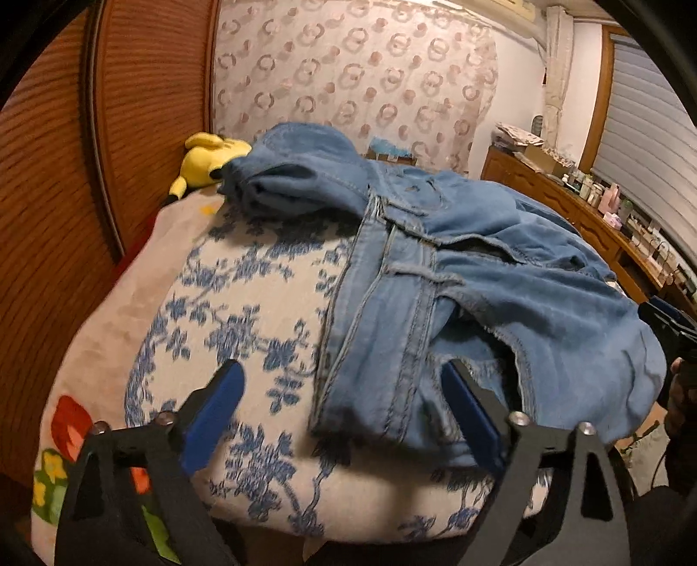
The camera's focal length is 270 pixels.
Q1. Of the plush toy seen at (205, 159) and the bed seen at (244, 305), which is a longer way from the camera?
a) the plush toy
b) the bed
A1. a) the plush toy

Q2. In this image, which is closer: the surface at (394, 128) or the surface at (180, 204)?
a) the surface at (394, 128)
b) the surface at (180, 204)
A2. b) the surface at (180, 204)

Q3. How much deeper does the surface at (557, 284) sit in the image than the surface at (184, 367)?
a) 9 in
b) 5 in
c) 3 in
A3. c) 3 in

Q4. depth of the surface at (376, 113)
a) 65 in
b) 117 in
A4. a) 65 in

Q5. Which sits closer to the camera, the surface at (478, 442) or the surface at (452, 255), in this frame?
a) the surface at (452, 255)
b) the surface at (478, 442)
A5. b) the surface at (478, 442)

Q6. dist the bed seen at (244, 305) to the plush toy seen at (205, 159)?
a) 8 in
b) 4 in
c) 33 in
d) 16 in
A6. c) 33 in

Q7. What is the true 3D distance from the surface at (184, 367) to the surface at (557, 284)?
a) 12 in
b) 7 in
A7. a) 12 in

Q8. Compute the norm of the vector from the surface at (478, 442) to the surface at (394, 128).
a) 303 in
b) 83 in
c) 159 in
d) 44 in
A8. b) 83 in

